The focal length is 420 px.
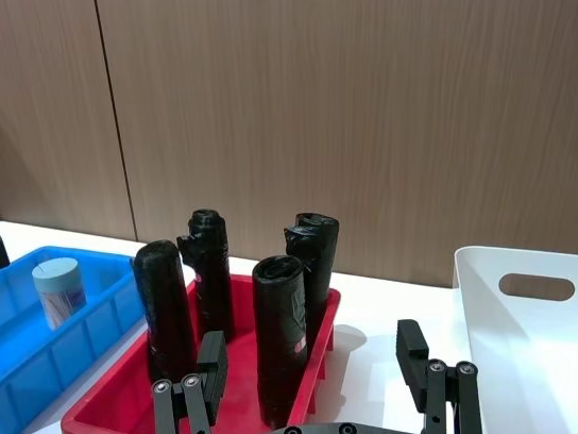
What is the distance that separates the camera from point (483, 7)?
1.530 feet

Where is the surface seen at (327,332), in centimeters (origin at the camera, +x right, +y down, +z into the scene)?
(3.9, 11.4, 41.6)

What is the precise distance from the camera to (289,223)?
661 millimetres

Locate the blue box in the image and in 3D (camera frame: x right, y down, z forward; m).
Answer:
[6, 378], at (-0.243, 0.139, 0.369)

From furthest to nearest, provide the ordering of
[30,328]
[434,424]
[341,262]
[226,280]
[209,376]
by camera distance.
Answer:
[341,262] > [30,328] > [226,280] > [209,376] > [434,424]

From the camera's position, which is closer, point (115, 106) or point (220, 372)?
point (220, 372)

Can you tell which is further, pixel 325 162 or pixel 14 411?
pixel 325 162

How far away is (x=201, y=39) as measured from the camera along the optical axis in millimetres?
597

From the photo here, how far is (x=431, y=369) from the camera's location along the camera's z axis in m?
0.136

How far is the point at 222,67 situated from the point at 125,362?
41.3 cm

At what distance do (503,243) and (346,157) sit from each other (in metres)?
0.243

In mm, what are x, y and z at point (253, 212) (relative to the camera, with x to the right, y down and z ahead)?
(-56, -8, 675)

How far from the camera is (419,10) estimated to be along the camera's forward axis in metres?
0.489

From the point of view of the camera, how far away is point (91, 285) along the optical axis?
595 millimetres

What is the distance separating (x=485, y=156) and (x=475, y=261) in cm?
14.3

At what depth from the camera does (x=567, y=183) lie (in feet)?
1.656

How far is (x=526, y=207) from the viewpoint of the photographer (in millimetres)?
532

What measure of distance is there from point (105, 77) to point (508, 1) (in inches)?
22.96
